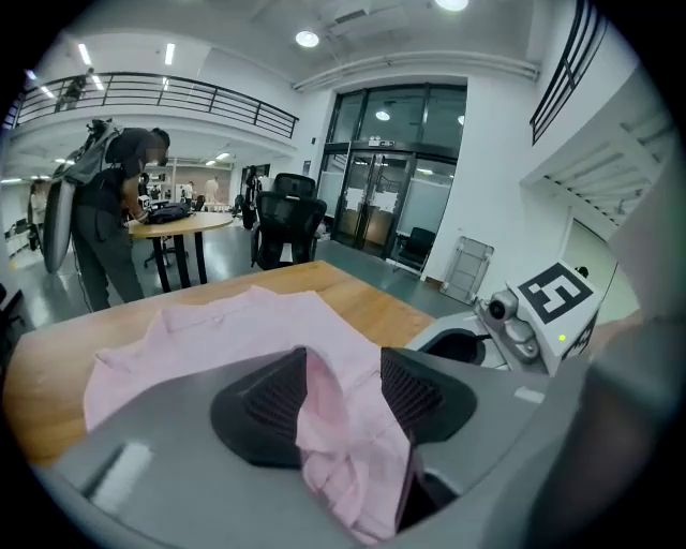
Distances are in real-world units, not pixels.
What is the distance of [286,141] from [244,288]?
5.66m

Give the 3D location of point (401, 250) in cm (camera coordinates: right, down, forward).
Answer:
(126.6, -44.4, 327.2)

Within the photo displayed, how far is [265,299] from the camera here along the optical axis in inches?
14.00

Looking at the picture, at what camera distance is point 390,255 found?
12.318 feet

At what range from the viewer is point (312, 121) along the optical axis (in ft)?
12.60

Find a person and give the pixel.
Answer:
[114, 204]

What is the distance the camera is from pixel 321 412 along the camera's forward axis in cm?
17.1

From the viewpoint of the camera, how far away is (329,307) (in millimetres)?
400

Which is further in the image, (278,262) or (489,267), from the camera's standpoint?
(489,267)

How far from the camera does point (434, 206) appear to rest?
3.00 metres

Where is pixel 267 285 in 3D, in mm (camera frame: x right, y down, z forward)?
(-204, 40, 425)

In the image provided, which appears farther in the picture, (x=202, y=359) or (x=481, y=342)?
(x=202, y=359)

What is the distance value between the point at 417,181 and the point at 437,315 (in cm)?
281.3

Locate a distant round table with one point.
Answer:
(177, 224)

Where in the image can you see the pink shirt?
(343, 429)

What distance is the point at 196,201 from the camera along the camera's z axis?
3315mm

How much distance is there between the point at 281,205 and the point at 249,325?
39.59 inches

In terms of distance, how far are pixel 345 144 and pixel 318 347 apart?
5.00 meters

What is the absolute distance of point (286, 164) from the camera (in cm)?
474.2

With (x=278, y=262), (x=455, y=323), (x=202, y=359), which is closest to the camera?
(x=455, y=323)
